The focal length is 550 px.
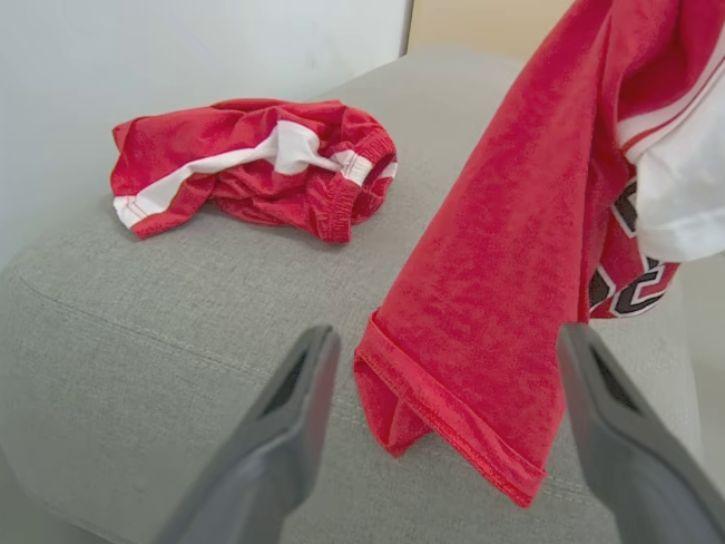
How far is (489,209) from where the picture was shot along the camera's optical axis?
0.767ft

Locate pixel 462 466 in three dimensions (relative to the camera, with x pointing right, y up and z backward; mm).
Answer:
(60, -117, -317)

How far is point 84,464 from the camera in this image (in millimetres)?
420

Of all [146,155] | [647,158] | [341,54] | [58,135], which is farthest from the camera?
[341,54]

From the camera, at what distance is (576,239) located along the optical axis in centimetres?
21.0

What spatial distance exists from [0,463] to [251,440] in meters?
0.719

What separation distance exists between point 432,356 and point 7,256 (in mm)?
635

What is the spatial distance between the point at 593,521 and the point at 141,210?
0.383 metres

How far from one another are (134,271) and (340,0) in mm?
1002

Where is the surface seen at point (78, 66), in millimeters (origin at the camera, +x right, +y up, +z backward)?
(-336, 245, -701)

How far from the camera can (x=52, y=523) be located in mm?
595

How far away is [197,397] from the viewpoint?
364mm

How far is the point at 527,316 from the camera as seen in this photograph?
22.2cm

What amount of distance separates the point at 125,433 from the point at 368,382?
0.200m

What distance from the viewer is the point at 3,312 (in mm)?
422

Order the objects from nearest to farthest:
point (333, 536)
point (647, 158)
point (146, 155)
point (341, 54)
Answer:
1. point (647, 158)
2. point (333, 536)
3. point (146, 155)
4. point (341, 54)

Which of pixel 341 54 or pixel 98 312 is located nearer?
pixel 98 312

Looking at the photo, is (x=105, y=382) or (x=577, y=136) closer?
(x=577, y=136)

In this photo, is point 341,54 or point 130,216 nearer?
point 130,216

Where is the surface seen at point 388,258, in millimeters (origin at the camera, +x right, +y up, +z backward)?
(21, 11, -418)

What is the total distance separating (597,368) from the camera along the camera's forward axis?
88 mm

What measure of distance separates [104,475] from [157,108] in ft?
1.894

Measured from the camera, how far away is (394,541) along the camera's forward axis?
1.083ft
